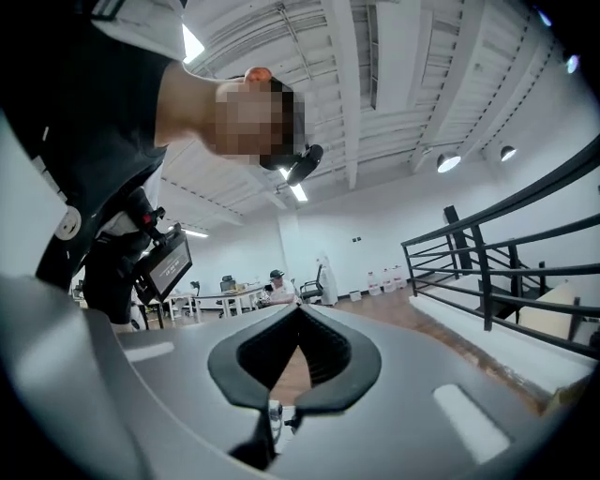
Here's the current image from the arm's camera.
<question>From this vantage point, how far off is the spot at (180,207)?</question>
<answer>9.8ft</answer>
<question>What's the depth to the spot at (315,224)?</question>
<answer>12.0ft</answer>
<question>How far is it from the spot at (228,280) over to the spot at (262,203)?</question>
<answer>8.5ft</answer>
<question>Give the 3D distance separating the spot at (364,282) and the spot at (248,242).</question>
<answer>11.0ft</answer>
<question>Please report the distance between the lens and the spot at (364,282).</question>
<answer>10.3ft</answer>
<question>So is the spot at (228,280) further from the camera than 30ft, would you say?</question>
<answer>no</answer>
